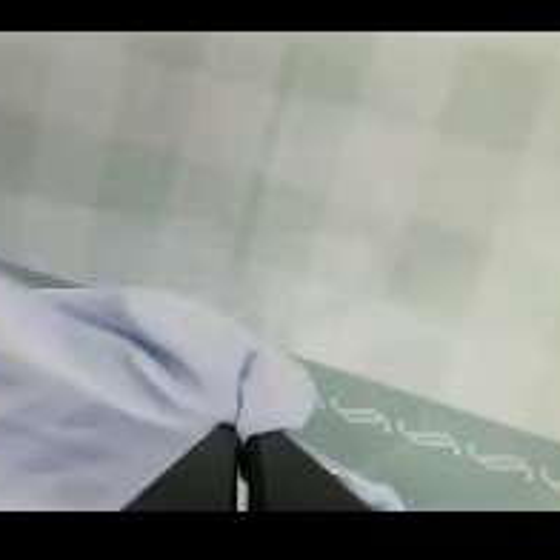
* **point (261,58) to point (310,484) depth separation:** 0.18 m
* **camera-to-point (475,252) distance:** 0.32 m
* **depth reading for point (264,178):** 0.33 m
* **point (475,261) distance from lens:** 0.32 m
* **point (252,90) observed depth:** 0.33 m
